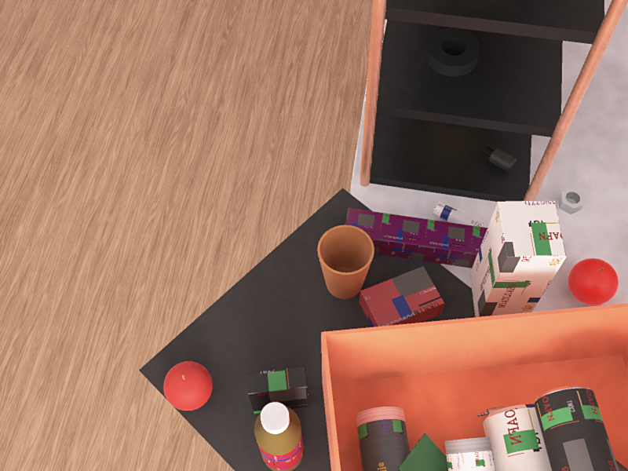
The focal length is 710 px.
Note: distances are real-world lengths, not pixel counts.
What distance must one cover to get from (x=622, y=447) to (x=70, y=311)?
1.283 meters

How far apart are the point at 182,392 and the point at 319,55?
4.766ft

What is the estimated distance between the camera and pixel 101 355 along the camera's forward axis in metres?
1.658

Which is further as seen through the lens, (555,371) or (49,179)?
(49,179)

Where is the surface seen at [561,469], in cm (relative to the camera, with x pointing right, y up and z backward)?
(25.9, -24.4, -74.4)

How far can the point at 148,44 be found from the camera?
2147 mm

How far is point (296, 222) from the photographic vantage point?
182.9 centimetres

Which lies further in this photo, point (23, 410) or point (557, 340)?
point (23, 410)

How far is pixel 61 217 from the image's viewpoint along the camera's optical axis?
1.847 m

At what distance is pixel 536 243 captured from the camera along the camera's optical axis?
0.806 metres

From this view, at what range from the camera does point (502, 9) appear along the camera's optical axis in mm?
776

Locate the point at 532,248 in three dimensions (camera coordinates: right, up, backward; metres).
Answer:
(0.247, -0.015, -0.803)

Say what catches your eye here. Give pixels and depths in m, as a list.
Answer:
- battery [455, 216]: 1.026 m
- box [402, 300]: 0.941 m

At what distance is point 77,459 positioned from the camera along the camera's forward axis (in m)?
1.541

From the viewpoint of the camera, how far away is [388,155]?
108.5 cm

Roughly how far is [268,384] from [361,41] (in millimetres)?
1515

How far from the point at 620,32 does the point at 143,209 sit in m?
1.193

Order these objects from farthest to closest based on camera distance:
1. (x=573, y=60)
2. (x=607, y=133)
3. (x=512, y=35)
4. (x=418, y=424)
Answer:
(x=573, y=60) → (x=607, y=133) → (x=512, y=35) → (x=418, y=424)
